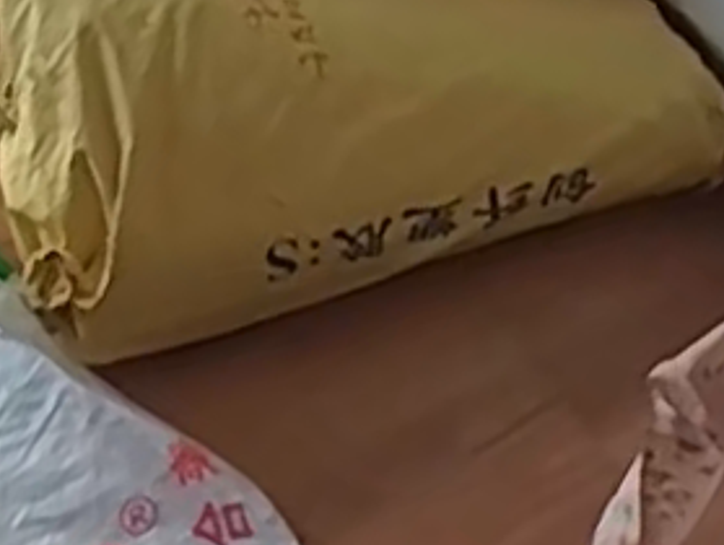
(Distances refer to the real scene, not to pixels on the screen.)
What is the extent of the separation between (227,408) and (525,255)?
0.992ft

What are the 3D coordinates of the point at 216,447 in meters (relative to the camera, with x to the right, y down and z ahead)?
(-0.126, 0.151, 1.259)

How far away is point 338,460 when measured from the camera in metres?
1.272

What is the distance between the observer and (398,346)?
4.251 feet

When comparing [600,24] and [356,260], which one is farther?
[600,24]

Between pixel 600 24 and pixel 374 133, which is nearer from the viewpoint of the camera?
pixel 374 133

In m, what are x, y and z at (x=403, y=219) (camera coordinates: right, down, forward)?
(0.035, -0.045, 1.268)

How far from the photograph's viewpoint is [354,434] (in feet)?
4.192

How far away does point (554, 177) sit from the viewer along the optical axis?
4.294ft

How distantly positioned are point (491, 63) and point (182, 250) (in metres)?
0.323

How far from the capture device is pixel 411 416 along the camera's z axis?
1.285 m

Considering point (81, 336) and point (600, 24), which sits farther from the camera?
point (600, 24)

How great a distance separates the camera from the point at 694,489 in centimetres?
48.4

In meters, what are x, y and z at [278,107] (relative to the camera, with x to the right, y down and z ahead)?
(-0.068, -0.134, 1.219)

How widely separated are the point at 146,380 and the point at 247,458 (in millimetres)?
110

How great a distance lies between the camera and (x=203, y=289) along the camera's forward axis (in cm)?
120.7

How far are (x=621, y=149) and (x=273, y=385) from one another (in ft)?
1.220

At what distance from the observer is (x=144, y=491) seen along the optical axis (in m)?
1.221

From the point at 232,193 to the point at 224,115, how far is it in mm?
62

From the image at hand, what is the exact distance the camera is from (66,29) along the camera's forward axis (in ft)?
3.903

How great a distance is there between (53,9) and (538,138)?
0.424 metres
